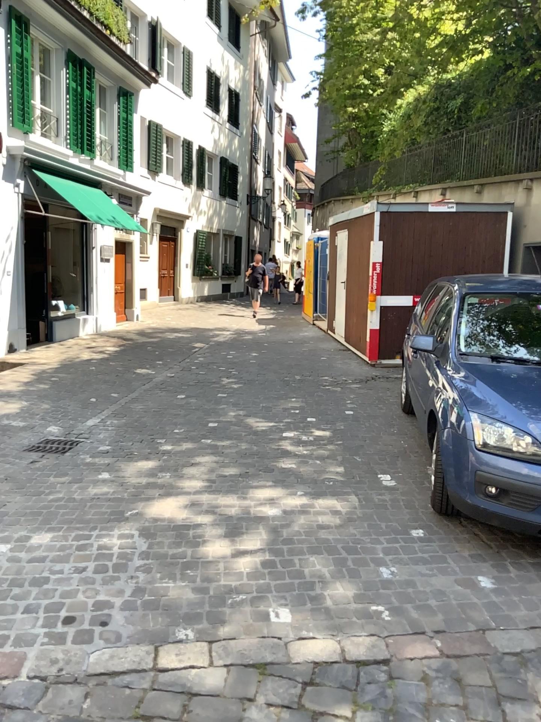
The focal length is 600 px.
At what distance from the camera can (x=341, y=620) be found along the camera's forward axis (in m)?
2.63

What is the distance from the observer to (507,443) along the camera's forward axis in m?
3.25

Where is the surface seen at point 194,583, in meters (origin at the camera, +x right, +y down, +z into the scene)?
(-0.37, 1.08, 2.88)

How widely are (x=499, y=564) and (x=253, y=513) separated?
1419 millimetres

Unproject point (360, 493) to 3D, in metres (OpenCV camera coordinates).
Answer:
(0.60, 0.91, 4.05)

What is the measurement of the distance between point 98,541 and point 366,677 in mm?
1668

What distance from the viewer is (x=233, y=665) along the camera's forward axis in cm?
232

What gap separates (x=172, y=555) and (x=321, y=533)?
0.86m

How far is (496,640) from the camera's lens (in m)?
2.53

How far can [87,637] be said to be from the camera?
8.08 feet

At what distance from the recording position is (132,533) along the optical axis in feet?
11.1

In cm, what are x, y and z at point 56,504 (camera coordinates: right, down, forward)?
(-136, 92, 379)

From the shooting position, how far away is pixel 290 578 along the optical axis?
2949mm

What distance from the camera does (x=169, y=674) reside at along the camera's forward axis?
2.26m

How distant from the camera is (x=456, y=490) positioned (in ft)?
10.8
